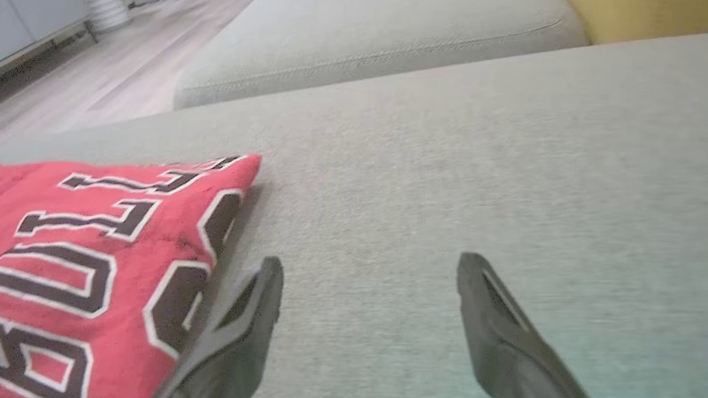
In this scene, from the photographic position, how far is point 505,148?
22.1 cm

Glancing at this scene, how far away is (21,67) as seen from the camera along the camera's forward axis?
272.0 cm

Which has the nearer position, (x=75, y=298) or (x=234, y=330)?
(x=234, y=330)

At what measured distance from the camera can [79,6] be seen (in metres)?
2.79

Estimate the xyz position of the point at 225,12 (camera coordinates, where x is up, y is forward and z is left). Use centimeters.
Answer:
(113.2, 276.1, 78.4)

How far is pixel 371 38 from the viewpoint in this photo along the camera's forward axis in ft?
1.81

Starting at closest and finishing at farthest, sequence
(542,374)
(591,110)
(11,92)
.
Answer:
(542,374), (591,110), (11,92)

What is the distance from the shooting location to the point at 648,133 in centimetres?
20.7

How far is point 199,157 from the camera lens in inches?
11.48

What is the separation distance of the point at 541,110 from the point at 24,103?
253.6 cm

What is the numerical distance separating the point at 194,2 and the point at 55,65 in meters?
1.14

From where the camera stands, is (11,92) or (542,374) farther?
(11,92)

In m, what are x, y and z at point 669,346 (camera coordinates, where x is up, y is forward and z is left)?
(-0.044, 0.124, -0.095)

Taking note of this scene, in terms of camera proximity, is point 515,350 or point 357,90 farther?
point 357,90

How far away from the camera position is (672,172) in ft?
0.60

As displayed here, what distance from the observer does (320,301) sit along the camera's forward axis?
168 millimetres

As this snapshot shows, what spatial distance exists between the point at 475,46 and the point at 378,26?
125mm

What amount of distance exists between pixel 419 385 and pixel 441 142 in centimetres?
14.1

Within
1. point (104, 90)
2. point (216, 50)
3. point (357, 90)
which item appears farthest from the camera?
point (104, 90)

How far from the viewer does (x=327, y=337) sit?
154 mm

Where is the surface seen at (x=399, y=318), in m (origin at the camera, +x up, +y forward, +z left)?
(-0.043, 0.153, -0.016)

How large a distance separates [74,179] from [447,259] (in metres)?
0.19

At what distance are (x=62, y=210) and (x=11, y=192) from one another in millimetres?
55
